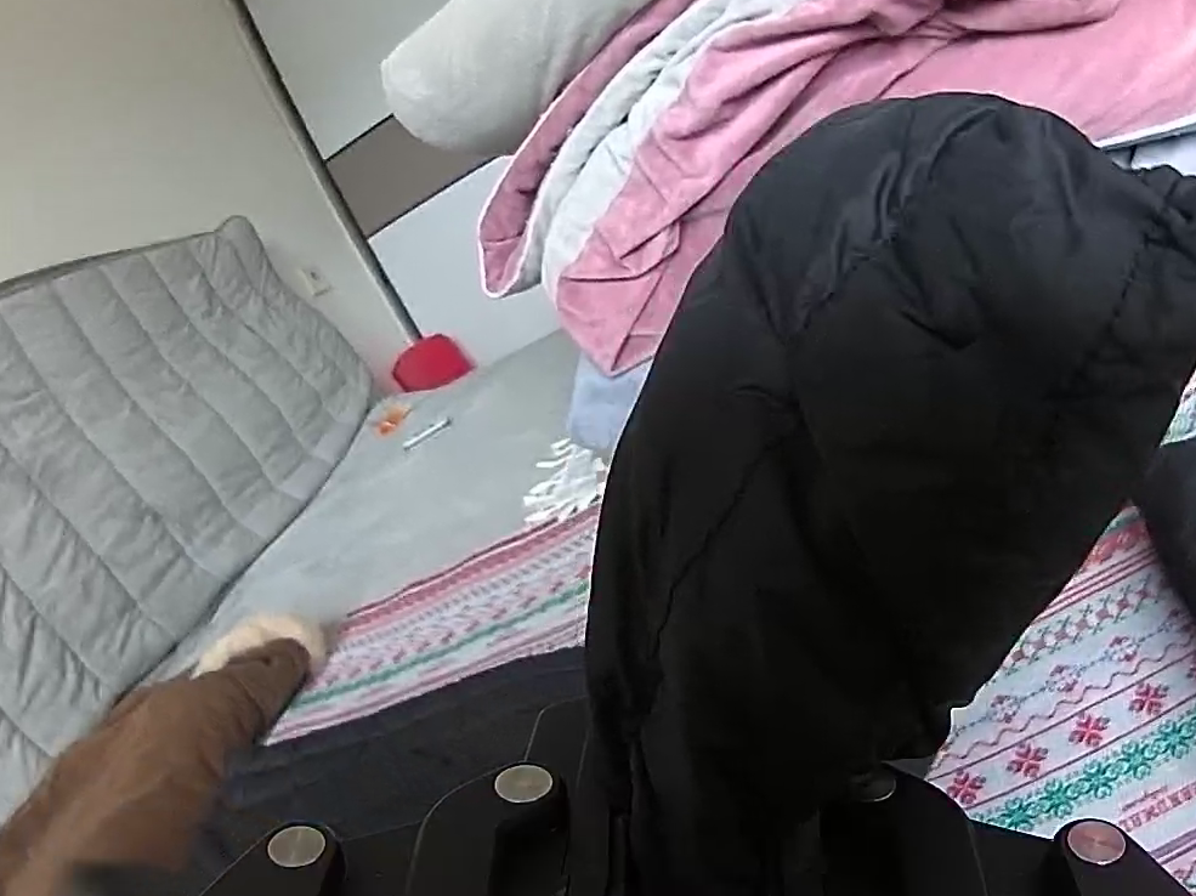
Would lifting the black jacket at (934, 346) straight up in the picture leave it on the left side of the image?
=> no
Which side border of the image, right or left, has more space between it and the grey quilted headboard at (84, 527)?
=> right
